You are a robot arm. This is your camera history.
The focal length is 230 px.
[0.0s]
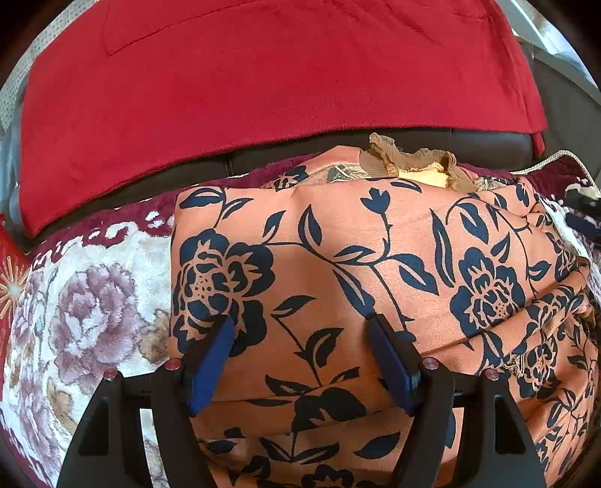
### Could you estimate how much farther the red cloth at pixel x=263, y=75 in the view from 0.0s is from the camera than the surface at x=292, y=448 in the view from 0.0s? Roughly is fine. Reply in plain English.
It's 0.14 meters deeper.

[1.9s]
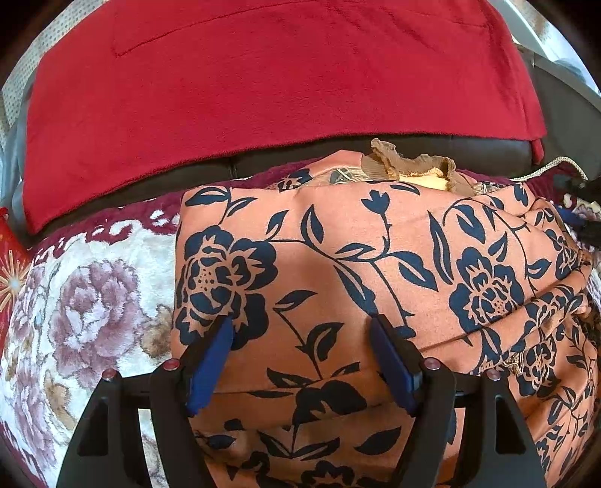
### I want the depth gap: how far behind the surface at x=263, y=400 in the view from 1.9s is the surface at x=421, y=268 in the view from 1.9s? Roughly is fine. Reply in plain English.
Approximately 0.03 meters.

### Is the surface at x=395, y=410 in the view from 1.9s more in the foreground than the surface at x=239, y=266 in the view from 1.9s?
Yes

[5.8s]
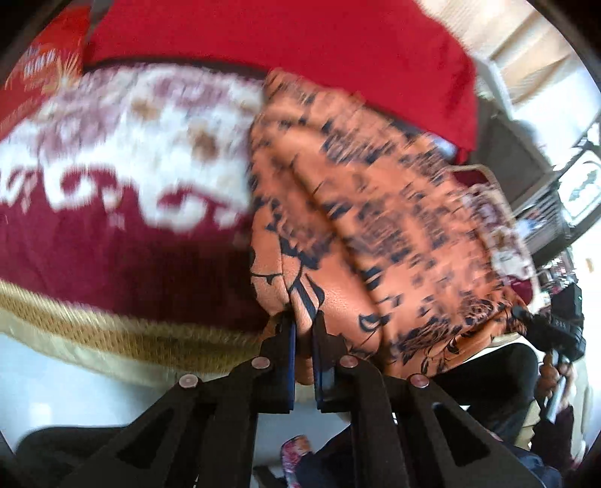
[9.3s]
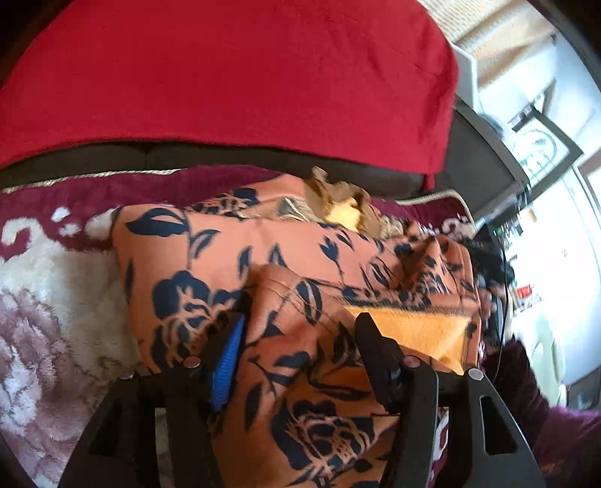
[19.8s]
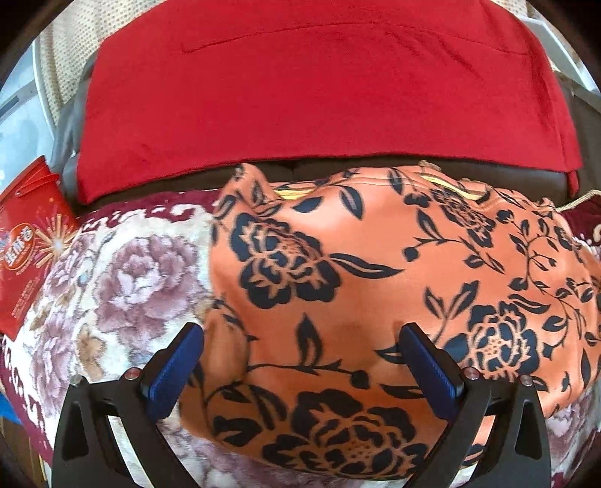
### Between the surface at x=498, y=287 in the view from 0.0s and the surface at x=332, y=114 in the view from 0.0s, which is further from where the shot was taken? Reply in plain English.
The surface at x=332, y=114 in the view from 0.0s lies farther out.

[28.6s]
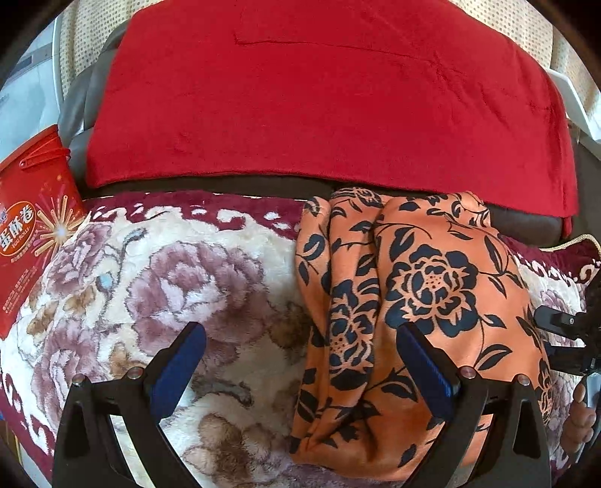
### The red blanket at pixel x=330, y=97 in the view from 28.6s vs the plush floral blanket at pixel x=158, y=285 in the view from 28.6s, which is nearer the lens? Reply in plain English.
The nearer one is the plush floral blanket.

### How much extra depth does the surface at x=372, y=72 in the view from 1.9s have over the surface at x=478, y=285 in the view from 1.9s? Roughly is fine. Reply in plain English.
It's 0.12 meters deeper.

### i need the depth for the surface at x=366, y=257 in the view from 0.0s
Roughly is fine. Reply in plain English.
Roughly 0.14 meters.

